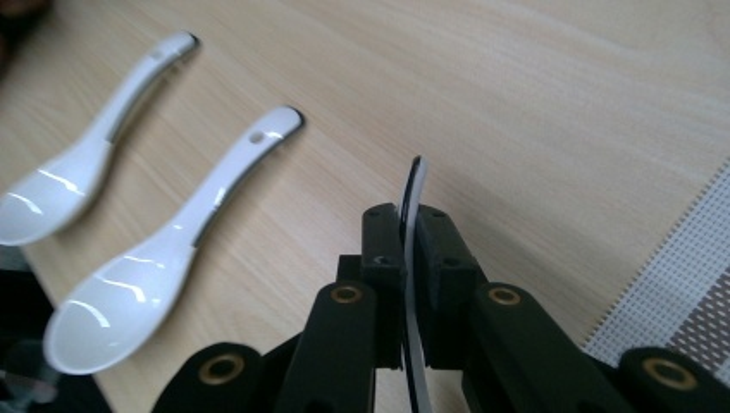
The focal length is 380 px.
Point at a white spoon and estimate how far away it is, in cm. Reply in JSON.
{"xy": [43, 202], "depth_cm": 18.2}
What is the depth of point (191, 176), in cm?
17.5
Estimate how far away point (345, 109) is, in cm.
15.5
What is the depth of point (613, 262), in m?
0.110
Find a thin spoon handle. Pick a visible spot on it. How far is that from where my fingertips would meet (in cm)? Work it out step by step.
Where the fingertips would meet: pixel (394, 228), depth: about 11.2 cm
Thin spoon handle: pixel (279, 123), depth: about 15.6 cm
Ahead = object depth - fingertip depth = 15.6 - 11.2 = 4.4 cm
Right of the fingertips: about -4.4 cm
Down from the fingertips: about -4.1 cm
Distance = sqrt(ahead^2 + right^2 + down^2) = sqrt(4.4^2 + (-4.4)^2 + (-4.1)^2) = 7.5 cm
